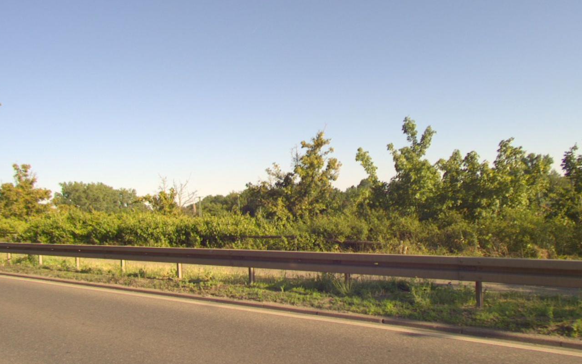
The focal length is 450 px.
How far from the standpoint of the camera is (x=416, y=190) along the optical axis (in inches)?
506

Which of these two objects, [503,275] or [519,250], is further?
[519,250]

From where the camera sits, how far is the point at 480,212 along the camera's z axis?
11.4 meters

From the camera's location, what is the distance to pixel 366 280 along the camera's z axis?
28.0ft

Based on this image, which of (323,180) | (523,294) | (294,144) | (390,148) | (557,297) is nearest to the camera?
(557,297)

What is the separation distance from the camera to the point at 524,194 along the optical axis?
36.0 ft

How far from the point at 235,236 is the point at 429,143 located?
669 cm

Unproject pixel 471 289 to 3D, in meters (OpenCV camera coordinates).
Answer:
(2.63, 1.51, 6.49)

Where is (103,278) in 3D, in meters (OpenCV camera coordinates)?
(-4.12, 2.06, 9.87)

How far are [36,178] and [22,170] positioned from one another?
961 mm

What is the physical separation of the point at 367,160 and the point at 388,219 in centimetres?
242

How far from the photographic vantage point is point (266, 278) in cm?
936

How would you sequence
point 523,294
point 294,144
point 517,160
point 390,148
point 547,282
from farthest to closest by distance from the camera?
point 294,144 > point 390,148 > point 517,160 > point 523,294 > point 547,282

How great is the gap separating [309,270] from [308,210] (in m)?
7.74

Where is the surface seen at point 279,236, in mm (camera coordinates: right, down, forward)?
(-307, 1488, 12711)

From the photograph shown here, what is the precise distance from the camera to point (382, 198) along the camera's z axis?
13623mm

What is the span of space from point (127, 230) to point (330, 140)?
8179 mm

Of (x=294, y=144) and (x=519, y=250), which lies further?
(x=294, y=144)

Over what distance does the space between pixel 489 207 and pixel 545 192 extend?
212cm

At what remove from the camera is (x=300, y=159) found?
14.8m

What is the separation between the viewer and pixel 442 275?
5821 mm

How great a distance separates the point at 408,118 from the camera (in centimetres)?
1455
